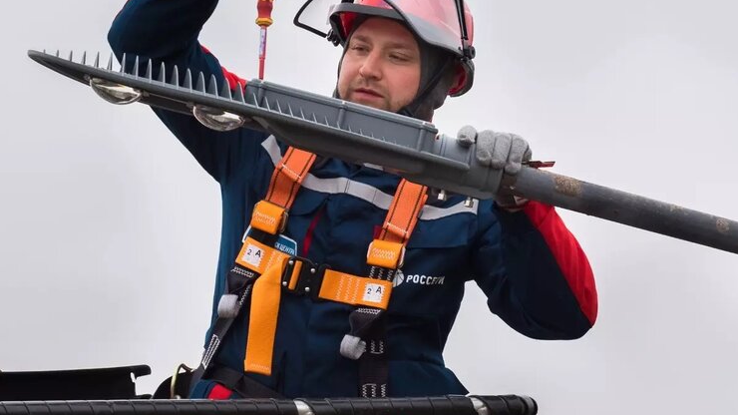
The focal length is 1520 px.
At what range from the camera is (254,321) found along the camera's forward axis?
149 inches

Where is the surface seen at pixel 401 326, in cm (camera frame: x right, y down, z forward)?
(8, 31, 397)

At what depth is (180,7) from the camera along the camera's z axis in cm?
384

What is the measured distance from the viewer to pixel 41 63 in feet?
10.1

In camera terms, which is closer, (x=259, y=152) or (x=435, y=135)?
(x=435, y=135)

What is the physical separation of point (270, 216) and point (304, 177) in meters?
0.15

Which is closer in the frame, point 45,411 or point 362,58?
point 45,411

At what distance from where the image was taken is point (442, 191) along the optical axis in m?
3.28

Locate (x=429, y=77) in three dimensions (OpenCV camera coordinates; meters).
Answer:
(0.16, -0.35, 4.14)

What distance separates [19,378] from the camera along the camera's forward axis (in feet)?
15.3

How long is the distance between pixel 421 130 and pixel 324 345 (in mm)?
869

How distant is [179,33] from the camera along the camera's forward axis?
391 centimetres

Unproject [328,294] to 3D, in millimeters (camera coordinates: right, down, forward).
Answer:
(-102, 220, 3831)

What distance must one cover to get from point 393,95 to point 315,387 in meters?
0.81

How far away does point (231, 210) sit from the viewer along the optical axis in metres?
4.08

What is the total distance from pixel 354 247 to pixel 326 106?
84cm

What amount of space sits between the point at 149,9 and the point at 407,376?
1.15m

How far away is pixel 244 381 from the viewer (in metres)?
3.81

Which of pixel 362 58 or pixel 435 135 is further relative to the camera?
pixel 362 58

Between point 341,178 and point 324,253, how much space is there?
208 millimetres

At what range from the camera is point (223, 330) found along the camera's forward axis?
3847 millimetres
